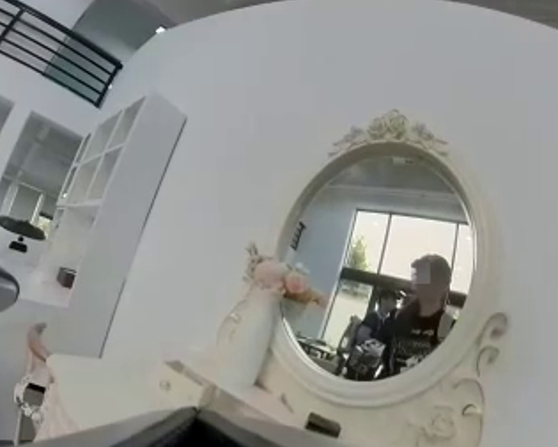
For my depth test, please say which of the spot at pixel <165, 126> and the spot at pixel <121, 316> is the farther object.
the spot at pixel <165, 126>

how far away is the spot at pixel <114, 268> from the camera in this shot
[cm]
about 105 cm

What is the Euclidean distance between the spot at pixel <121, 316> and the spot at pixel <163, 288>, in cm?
about 32 cm

